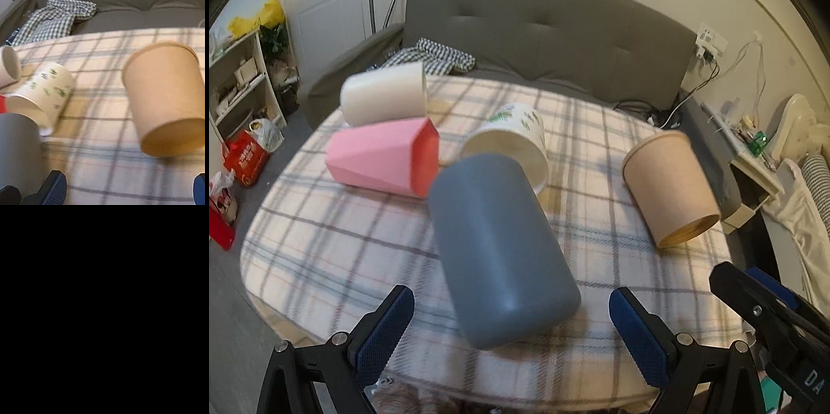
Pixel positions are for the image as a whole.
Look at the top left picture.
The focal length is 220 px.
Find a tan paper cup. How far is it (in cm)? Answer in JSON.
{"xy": [167, 99], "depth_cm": 17.6}
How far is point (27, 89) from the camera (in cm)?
23.8
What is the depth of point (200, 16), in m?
0.751
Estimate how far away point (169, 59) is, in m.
0.197
